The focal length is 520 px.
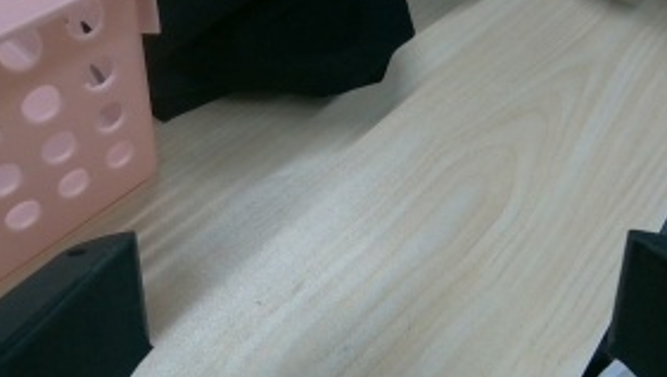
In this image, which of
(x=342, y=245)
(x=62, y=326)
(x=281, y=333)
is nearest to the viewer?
(x=62, y=326)

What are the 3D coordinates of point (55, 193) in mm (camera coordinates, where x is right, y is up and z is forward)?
(-74, -1, 138)

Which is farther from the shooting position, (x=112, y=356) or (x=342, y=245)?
(x=342, y=245)

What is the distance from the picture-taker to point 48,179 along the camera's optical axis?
0.132m

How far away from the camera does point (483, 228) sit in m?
0.179

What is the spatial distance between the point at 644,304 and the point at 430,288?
0.080 m

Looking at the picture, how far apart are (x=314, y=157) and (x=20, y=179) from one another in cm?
9.4

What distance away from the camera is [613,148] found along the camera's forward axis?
21.4cm

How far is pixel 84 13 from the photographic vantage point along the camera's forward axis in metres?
0.114

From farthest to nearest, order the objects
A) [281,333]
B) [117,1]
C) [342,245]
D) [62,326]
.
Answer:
[342,245]
[281,333]
[117,1]
[62,326]

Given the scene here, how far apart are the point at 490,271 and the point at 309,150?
0.076 meters

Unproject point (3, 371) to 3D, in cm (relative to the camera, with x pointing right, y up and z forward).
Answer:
(-3.7, -2.1, 5.7)

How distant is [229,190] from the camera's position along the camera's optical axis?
174 mm

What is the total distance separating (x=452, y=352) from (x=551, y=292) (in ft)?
0.141

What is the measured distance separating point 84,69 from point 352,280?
0.094 meters

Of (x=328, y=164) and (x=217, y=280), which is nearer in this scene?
(x=217, y=280)

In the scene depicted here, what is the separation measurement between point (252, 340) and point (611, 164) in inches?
6.24

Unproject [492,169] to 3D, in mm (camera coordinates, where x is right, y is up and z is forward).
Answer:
(61, 7, 197)

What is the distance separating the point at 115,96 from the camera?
134 mm

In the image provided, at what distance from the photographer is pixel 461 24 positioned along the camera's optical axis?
0.251 meters

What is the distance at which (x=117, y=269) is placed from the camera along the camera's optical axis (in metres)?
0.083

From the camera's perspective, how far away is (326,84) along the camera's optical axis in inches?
7.11

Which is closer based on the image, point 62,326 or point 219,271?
point 62,326
